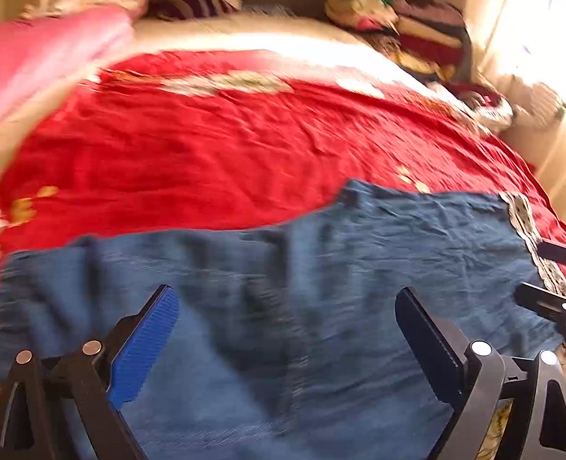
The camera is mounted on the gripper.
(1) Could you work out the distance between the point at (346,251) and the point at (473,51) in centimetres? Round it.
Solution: 197
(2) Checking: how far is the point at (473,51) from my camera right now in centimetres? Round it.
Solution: 122
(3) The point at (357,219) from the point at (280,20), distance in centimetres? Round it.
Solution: 148
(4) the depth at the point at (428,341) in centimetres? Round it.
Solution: 8
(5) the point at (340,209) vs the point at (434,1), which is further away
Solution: point at (434,1)
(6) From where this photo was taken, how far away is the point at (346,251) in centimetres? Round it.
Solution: 20
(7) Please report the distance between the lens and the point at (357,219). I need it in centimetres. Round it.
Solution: 22
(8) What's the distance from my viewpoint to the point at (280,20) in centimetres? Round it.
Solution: 119
